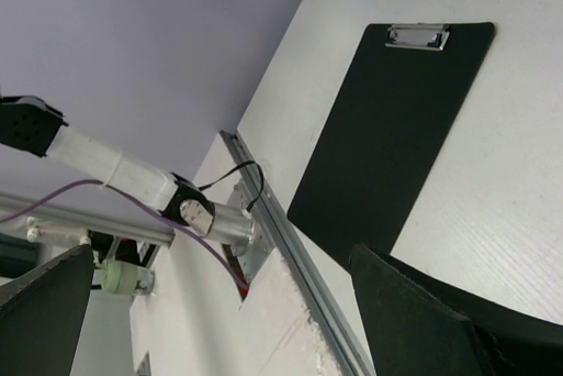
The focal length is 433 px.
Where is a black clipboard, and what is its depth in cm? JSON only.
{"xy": [386, 128], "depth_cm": 53.1}
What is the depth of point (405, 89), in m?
0.517
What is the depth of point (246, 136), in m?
0.881
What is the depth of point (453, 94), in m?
0.455
